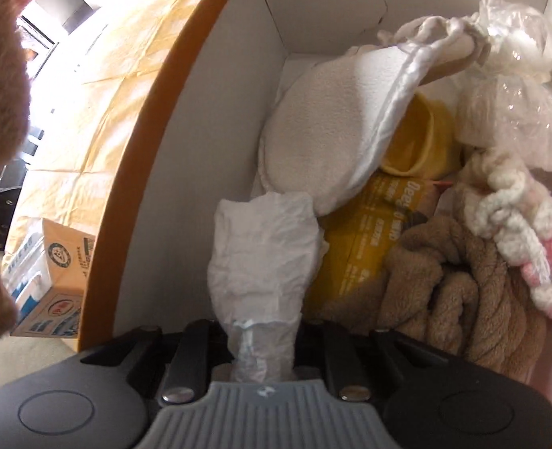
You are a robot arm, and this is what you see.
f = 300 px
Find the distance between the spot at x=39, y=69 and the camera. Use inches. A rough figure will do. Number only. 60
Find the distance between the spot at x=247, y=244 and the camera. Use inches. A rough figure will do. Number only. 4
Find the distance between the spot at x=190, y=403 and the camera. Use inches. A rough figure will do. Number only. 2
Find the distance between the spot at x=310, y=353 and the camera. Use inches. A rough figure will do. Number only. 4
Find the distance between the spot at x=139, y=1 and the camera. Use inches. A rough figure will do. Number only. 15
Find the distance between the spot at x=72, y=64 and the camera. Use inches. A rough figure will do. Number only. 51
